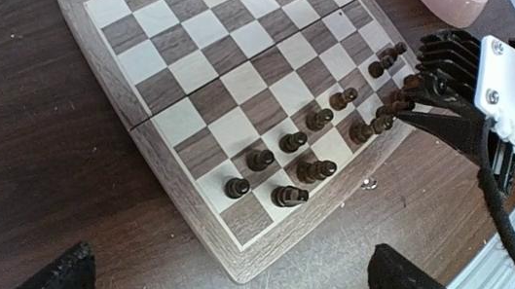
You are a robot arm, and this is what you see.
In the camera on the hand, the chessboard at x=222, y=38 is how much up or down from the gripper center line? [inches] up 0.7
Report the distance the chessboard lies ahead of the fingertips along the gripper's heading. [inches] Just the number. 8.2
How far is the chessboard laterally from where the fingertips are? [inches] left 0.4
